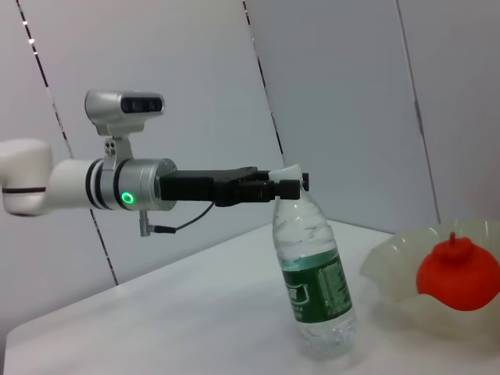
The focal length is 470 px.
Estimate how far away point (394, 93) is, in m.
0.670
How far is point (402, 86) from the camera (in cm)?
65.3
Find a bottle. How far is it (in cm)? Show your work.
Location: (302, 233)
Endpoints: (285, 281), (341, 266)
Size in pixels = sqrt((341 - 285)^2 + (281 - 266)^2) = 58 px
Physical size ≈ 5.7 cm
Distance from the camera = focal length * physical size / size in pixels = 470 * 5.7 / 58 = 46.2 cm
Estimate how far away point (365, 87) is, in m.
0.718
